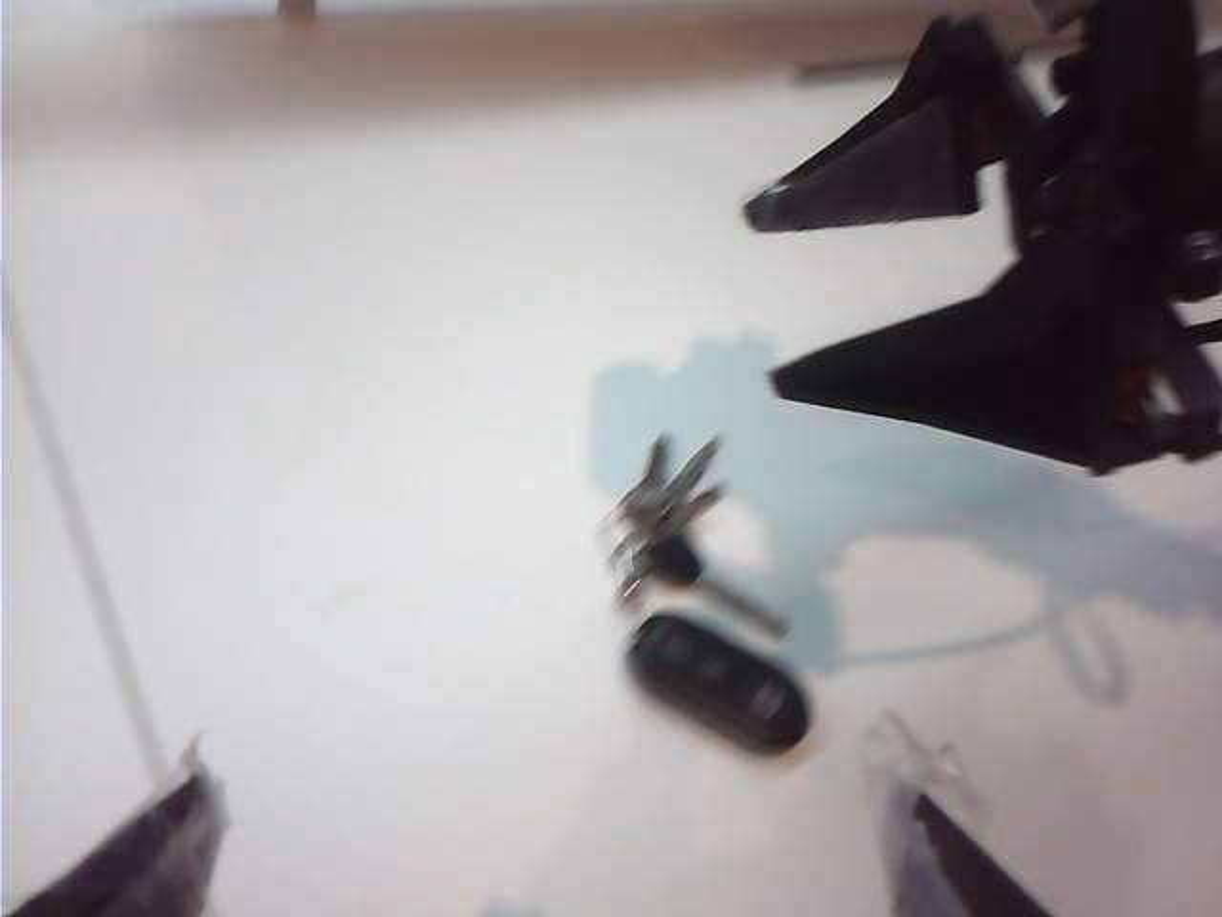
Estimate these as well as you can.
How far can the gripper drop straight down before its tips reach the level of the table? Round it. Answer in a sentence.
I'd estimate 19 cm.
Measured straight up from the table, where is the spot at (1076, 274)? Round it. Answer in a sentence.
Its height is 18 cm.
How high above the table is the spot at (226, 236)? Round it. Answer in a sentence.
Its height is 0 cm.
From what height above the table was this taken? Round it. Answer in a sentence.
It's 29 cm up.
